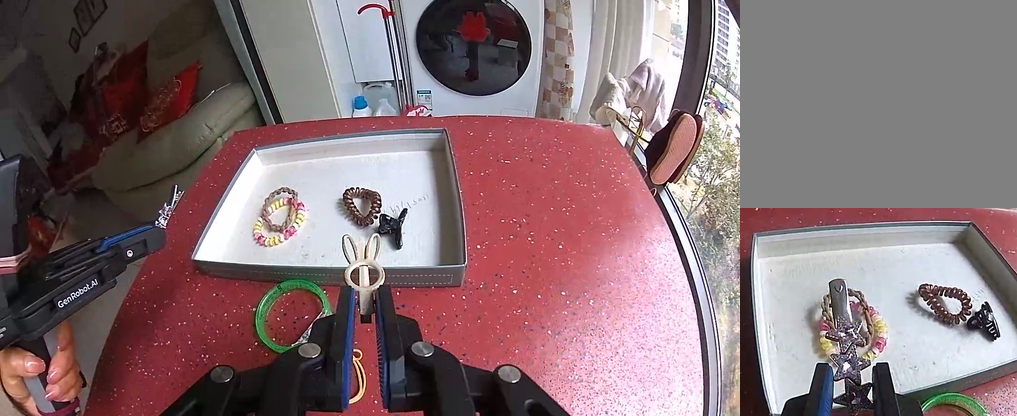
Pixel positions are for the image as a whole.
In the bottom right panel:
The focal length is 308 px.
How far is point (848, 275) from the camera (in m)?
0.345
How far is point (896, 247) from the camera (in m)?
0.393
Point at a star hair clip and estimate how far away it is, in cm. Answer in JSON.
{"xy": [845, 339], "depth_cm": 13.9}
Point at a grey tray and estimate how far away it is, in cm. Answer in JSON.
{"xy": [1010, 276], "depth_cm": 34.2}
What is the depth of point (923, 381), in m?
0.261
